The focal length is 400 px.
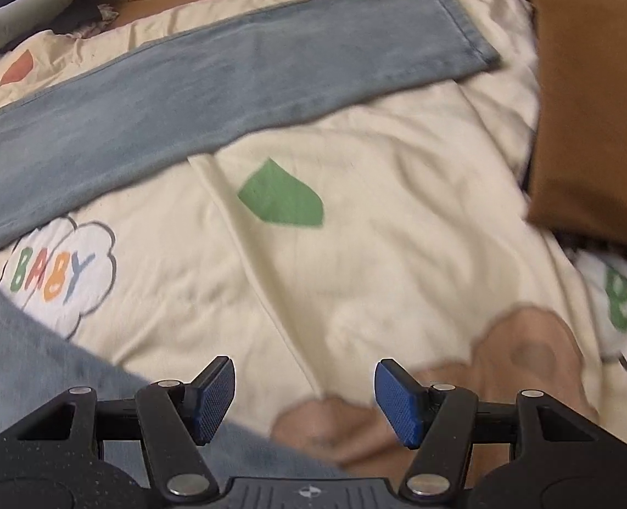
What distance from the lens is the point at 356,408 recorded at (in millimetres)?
218

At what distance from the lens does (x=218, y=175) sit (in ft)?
1.082

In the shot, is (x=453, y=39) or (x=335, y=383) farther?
(x=453, y=39)

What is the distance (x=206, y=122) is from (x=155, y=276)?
16.0cm

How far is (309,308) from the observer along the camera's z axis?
0.842ft

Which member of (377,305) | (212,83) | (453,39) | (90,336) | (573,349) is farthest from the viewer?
(212,83)

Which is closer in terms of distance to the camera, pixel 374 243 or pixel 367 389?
pixel 367 389

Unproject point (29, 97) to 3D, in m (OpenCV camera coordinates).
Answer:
(-0.440, -0.249, 0.482)

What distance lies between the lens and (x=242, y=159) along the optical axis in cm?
33.3

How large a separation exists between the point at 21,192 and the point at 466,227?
18.81 inches

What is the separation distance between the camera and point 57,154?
403mm

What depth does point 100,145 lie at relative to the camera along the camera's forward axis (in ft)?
1.273

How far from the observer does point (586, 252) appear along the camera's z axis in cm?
21.9

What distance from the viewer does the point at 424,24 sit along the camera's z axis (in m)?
0.359

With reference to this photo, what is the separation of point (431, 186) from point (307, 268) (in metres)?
0.105

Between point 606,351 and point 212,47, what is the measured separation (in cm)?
47.8

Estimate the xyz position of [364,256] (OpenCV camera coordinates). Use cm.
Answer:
(3.4, 0.2, 26.4)

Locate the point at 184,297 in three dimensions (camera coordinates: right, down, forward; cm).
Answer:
(-9.3, 3.0, 28.1)

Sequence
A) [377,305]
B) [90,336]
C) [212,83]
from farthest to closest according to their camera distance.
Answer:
1. [212,83]
2. [90,336]
3. [377,305]

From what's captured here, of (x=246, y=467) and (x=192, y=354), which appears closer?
(x=246, y=467)

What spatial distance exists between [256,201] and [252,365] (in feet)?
0.414

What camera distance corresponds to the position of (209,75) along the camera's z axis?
396 millimetres

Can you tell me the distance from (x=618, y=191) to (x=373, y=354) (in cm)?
18.2
